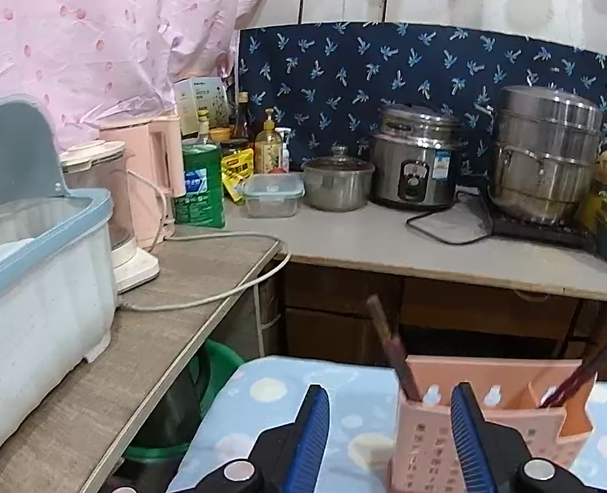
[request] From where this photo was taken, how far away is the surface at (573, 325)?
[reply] The distance between the lens and the surface at (573, 325) is 79.9 centimetres.
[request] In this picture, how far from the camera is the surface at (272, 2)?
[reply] By my estimate, the surface at (272, 2) is 124.6 centimetres from the camera.
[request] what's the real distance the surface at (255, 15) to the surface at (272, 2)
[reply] The surface at (255, 15) and the surface at (272, 2) are 7.5 centimetres apart.
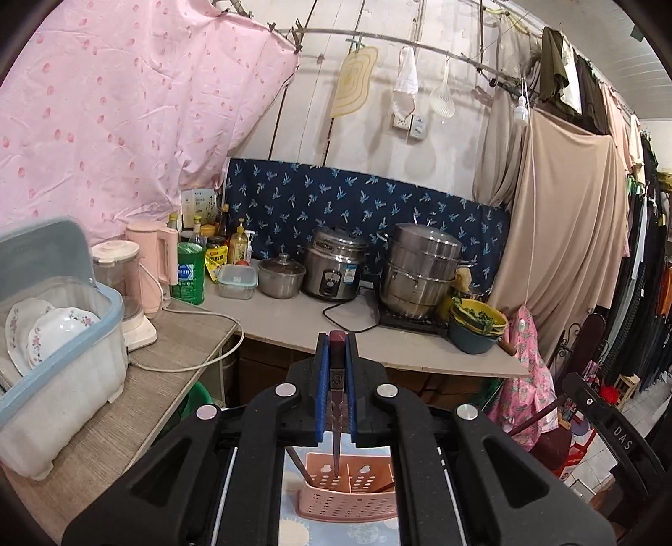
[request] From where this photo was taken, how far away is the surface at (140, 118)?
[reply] The distance between the lens and the surface at (140, 118) is 46.3 centimetres.
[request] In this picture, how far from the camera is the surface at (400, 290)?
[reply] By my estimate, the surface at (400, 290) is 90.5 centimetres from the camera.
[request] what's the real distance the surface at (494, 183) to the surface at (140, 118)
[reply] The surface at (494, 183) and the surface at (140, 118) are 149.2 centimetres apart.
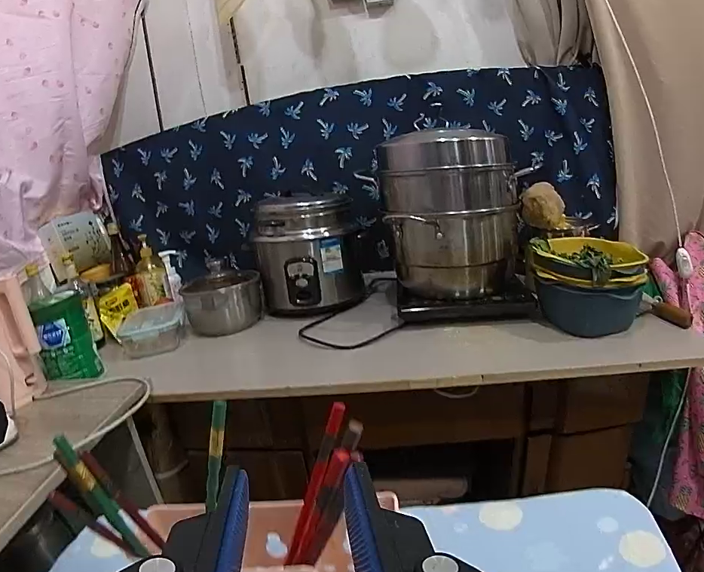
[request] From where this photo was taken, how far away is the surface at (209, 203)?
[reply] The distance between the lens and the surface at (209, 203) is 127.3 centimetres.
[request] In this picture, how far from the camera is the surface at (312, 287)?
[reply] By my estimate, the surface at (312, 287) is 100.0 centimetres from the camera.
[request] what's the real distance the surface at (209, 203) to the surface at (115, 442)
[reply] The surface at (209, 203) and the surface at (115, 442) are 74.8 centimetres apart.
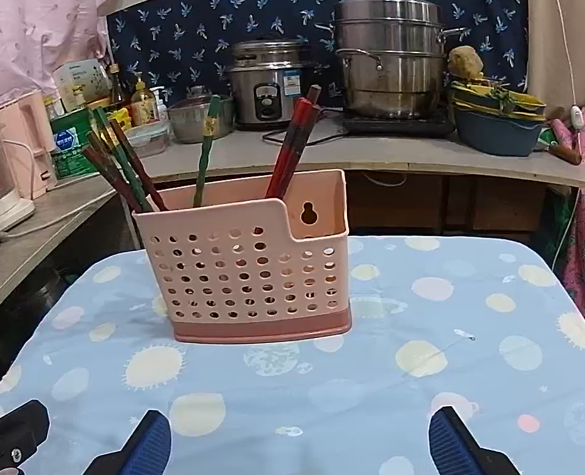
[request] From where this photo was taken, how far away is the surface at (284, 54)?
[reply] The distance between the lens and the surface at (284, 54) is 98.3 centimetres.
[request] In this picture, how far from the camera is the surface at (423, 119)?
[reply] By my estimate, the surface at (423, 119) is 91.3 centimetres from the camera.
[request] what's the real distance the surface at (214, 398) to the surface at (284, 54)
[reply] The surface at (214, 398) and the surface at (284, 54) are 93.3 centimetres apart.
